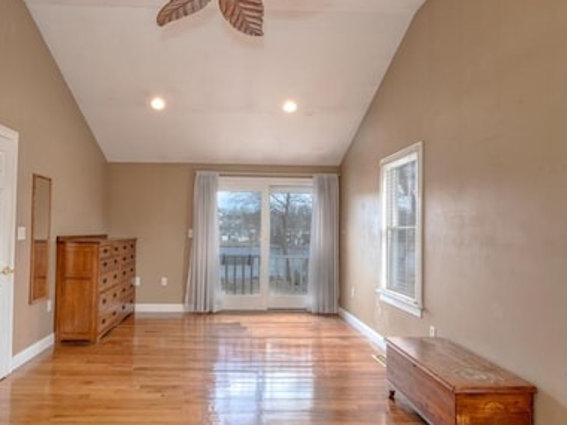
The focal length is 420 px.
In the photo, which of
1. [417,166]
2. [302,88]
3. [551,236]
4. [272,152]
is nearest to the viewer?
[551,236]

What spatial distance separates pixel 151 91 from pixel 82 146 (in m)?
1.18

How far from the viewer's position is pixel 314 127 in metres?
5.67

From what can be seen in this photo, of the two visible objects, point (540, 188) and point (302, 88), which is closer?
point (540, 188)

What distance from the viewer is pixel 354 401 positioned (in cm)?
314

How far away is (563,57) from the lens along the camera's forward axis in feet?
7.41

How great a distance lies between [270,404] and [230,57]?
11.3ft

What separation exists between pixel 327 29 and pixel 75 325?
4.05m

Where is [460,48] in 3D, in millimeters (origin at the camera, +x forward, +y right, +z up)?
(3231, 1269, 1201)

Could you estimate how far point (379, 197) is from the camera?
15.9 ft

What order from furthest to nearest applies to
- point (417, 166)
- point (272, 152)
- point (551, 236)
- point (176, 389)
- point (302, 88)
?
1. point (272, 152)
2. point (302, 88)
3. point (417, 166)
4. point (176, 389)
5. point (551, 236)

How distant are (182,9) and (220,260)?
13.9 feet

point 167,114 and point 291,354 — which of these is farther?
point 167,114

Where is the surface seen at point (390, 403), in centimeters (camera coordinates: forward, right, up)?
(316, 77, -141)

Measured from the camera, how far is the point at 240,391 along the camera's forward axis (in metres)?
3.24

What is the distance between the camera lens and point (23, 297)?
3592 millimetres

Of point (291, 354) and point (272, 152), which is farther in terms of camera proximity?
point (272, 152)

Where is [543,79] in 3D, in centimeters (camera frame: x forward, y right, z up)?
(239, 136, 70)

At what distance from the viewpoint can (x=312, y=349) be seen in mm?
4477

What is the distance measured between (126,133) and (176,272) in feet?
7.19

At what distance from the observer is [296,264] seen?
6.64 m

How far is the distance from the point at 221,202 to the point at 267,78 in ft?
7.53

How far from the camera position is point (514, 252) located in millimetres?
2611
